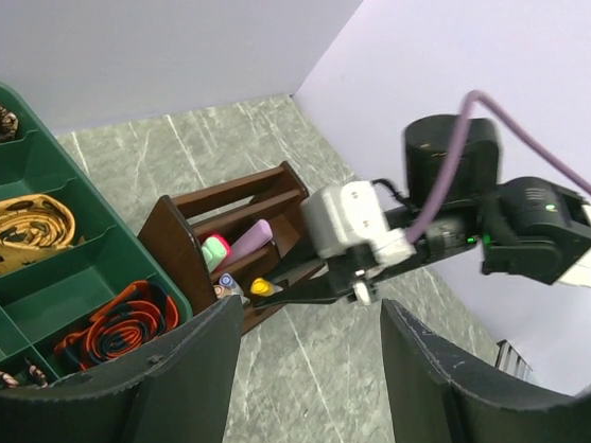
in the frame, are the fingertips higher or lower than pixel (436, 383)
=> higher
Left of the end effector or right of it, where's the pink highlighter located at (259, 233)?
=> left
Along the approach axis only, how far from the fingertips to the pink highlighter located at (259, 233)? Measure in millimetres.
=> roughly 214 millimetres
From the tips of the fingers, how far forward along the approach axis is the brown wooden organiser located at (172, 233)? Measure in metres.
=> roughly 0.174 metres
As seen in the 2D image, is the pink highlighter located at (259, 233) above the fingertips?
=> yes
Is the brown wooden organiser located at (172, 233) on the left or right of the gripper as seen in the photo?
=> left
